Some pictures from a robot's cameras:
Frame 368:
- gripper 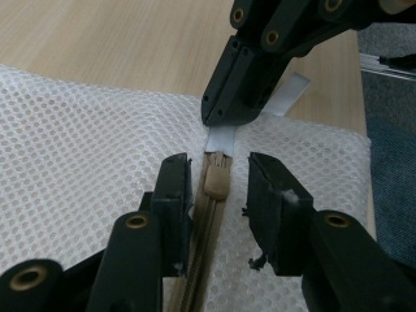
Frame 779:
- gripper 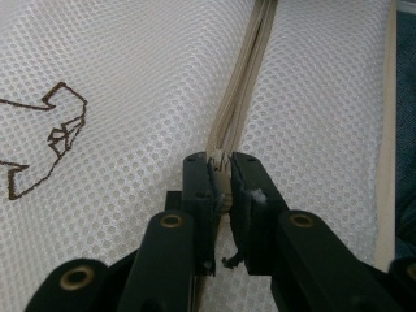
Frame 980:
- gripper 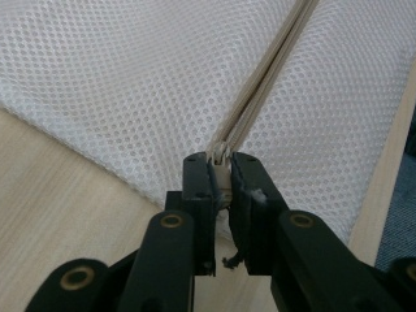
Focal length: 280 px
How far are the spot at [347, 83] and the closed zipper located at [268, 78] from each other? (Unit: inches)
1.8
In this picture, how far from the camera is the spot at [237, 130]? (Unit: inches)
5.0
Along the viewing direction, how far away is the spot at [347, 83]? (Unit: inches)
6.1
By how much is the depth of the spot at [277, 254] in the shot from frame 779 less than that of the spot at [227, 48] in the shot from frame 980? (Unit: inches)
3.2
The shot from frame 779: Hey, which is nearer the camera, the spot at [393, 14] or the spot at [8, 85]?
spot at [8, 85]
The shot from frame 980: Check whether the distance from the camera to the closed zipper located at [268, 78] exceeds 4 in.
Yes
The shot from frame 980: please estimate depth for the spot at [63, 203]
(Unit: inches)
4.9
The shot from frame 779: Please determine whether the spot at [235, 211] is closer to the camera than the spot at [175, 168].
Yes
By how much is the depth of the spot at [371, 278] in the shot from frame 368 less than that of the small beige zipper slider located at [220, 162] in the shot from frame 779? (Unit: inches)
2.6
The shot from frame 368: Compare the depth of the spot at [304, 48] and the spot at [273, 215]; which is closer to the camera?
spot at [273, 215]
